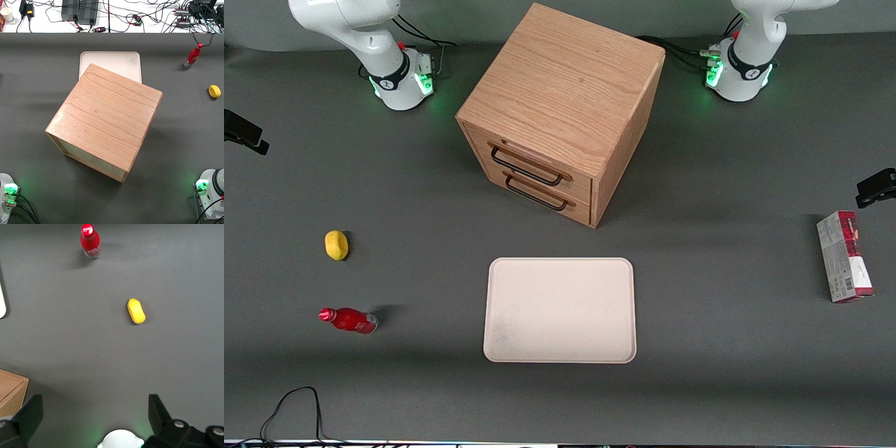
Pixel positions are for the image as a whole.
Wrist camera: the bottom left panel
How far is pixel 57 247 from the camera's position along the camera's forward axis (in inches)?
21.79

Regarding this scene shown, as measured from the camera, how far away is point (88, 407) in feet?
2.228

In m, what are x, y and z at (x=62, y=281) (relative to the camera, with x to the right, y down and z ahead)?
(-0.160, -0.177, 0.577)

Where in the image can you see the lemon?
(136,311)

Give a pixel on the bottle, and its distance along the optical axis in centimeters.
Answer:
[90,240], 43.0 centimeters

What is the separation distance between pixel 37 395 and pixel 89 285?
1.631ft

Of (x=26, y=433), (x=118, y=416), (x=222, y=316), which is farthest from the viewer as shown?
(x=118, y=416)

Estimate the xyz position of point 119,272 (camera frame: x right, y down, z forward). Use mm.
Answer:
(24, -204, 581)

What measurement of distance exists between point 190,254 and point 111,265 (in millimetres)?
253

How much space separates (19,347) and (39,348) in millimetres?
67

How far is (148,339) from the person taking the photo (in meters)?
0.634

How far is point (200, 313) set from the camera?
62.4 centimetres

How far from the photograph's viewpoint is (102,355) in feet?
2.090

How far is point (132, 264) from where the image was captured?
0.577 m

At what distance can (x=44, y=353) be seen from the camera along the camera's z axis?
0.624 metres

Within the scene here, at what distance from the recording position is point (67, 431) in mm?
697

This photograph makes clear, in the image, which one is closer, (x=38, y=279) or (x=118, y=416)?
(x=38, y=279)

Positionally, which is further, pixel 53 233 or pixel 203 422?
pixel 203 422

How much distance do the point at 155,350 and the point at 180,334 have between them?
101 mm
